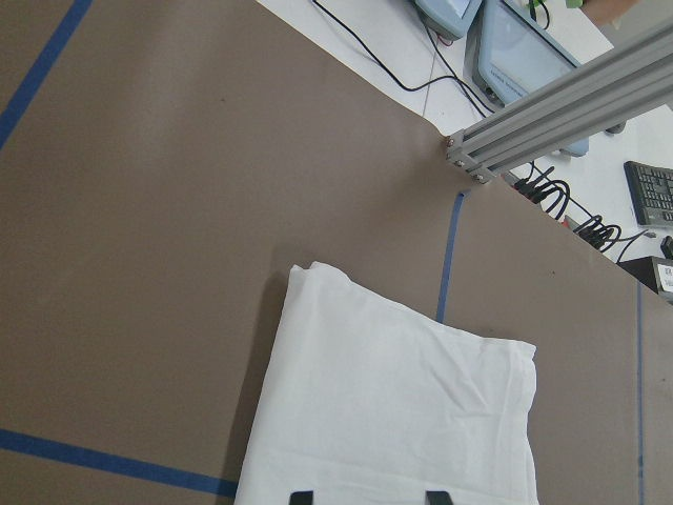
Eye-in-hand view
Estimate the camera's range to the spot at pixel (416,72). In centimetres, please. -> 73.6cm.
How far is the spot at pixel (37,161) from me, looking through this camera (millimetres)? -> 321mm.
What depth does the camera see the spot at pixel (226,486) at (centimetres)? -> 34.3cm.
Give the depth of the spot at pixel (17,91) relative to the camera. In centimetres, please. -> 32.4cm.
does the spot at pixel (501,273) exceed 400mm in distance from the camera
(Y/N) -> Y.
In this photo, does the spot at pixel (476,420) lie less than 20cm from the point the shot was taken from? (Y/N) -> N.
